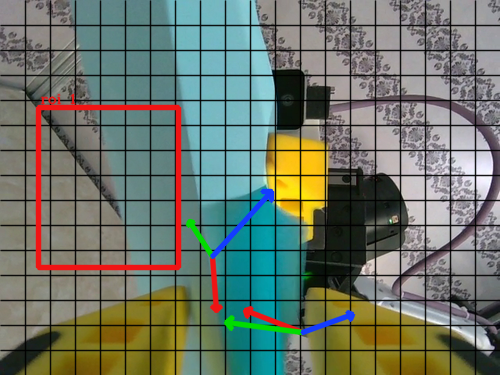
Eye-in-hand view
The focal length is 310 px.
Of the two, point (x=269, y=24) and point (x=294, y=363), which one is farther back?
Point (x=294, y=363).

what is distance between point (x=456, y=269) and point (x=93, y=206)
29.9 inches.

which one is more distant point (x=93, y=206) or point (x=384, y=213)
Point (x=93, y=206).

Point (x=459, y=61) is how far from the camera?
22.7 inches.

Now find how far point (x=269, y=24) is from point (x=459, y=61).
14.6 inches.

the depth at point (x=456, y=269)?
25.0 inches.

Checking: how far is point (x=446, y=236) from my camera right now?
24.8 inches.

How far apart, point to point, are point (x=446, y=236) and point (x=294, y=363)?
17.7 inches.

